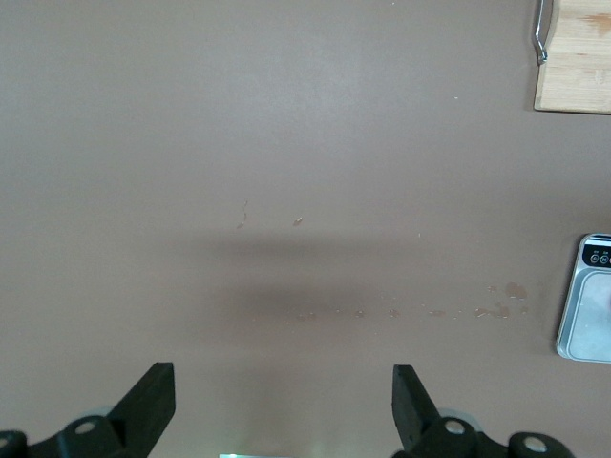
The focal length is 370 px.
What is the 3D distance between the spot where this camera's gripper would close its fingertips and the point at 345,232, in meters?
0.402

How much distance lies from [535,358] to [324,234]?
0.403 metres

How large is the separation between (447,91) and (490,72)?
63 mm

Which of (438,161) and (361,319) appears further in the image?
(361,319)

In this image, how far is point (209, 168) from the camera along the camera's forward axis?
53.6 centimetres

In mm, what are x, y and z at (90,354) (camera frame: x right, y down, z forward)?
(-355, 198, 597)

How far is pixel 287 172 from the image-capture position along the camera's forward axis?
53.7cm

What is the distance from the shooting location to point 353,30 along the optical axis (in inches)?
19.60

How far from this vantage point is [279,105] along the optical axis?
1.699ft

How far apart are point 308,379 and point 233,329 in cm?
14.9

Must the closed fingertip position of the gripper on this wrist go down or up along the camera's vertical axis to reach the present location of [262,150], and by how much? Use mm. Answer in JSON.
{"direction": "up", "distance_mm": 181}

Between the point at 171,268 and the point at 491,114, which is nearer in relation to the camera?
the point at 491,114

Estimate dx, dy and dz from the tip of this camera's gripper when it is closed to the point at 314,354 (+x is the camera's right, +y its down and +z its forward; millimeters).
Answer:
(20, 134, 433)

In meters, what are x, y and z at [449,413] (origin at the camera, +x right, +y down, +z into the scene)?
(0.237, 0.304, 0.618)

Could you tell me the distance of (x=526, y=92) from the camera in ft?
1.687

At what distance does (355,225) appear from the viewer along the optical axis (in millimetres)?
554

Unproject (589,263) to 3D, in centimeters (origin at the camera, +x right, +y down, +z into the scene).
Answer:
(41.9, 4.6, 54.7)

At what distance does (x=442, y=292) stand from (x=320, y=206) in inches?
9.22

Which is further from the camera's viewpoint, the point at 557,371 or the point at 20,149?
the point at 557,371

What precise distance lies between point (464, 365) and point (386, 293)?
18.4cm

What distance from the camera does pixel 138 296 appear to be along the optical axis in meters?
0.577

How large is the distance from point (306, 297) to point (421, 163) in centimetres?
26.4

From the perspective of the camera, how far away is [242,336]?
0.590 m

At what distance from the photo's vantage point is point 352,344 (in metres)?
0.593

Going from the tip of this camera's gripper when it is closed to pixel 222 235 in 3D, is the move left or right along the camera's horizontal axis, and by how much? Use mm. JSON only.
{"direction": "left", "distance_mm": 118}
